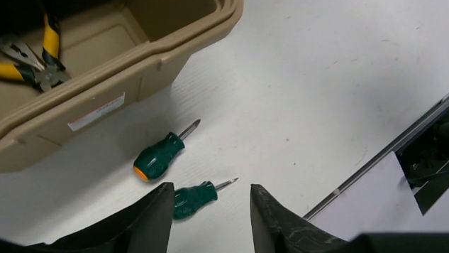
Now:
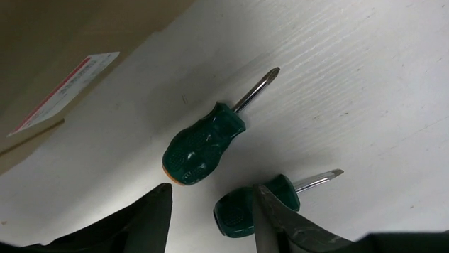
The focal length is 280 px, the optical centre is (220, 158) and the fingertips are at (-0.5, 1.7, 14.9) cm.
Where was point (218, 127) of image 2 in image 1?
[171, 144]
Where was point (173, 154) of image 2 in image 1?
[143, 160]
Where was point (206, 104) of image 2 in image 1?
[160, 135]
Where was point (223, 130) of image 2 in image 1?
[174, 146]
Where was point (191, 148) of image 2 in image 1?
[155, 156]
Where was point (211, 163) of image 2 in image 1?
[166, 166]
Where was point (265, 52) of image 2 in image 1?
[190, 113]
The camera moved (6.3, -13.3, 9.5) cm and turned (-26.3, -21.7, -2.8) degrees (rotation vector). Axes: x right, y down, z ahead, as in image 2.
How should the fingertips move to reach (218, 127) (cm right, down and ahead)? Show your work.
Same point in image 1: (171, 144)
Lens distortion: small
Corrected for the turn = (171, 144) rotated by (26.3, 21.7, 2.8) degrees = (286, -1)
Disparity in y = -1 - 127 = -128 px
Pixels from centre = -1 - 158 = -159 px
Depth = (focal length * move down - pixels from centre * move ahead) / disparity = (280 * (-13.3) - (-159) * 9.5) / (-128) = (-3724 - (-1510.5)) / (-128) = -2213.5 / (-128) = 17.3 cm
Right of the camera = (x - centre x) * depth / focal length = (218 - 220) * 17.3 / 280 = -0.1 cm
Down from the camera = (y - centre y) * depth / focal length = (127 - 158) * 17.3 / 280 = -1.9 cm
Offset = (right, down, depth) - fingertips = (-0.1, -1.9, 17.3) - (-0.5, 1.7, 14.9) = (0.4, -3.6, 2.4) cm
Between the fingers? no
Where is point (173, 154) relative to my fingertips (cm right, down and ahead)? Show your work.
Same point in image 1: (143, 160)
Lens distortion: small
Corrected for the turn = (143, 160) rotated by (26.3, 21.7, 2.8) degrees = (254, 21)
Disparity in y = 21 - 154 = -133 px
Pixels from centre = 21 - 158 = -137 px
Depth = (focal length * move down - pixels from centre * move ahead) / disparity = (280 * (-13.3) - (-137) * 9.5) / (-133) = (-3724 - (-1301.5)) / (-133) = -2422.5 / (-133) = 18.2 cm
Right of the camera = (x - centre x) * depth / focal length = (173 - 220) * 18.2 / 280 = -3.1 cm
Down from the camera = (y - centre y) * depth / focal length = (154 - 158) * 18.2 / 280 = -0.3 cm
Offset = (right, down, depth) - fingertips = (-3.1, -0.3, 18.2) - (-0.5, 1.7, 14.9) = (-2.6, -2.0, 3.3) cm
Between the fingers? no
